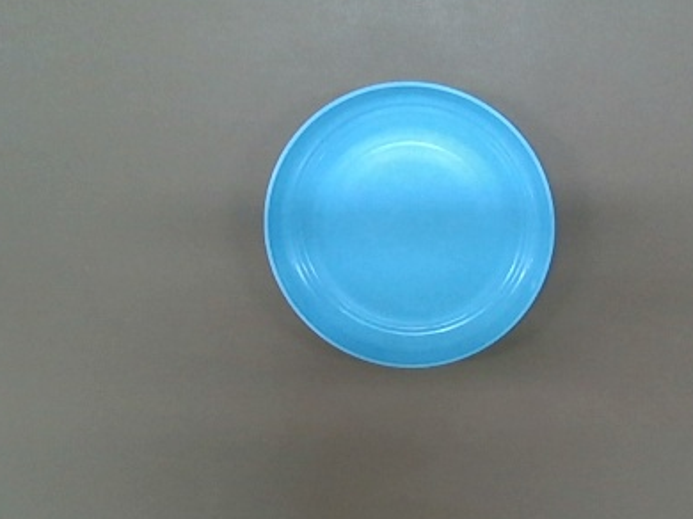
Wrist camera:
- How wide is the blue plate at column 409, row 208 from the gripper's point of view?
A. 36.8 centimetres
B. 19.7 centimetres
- B. 19.7 centimetres
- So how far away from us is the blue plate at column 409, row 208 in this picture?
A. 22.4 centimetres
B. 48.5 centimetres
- B. 48.5 centimetres
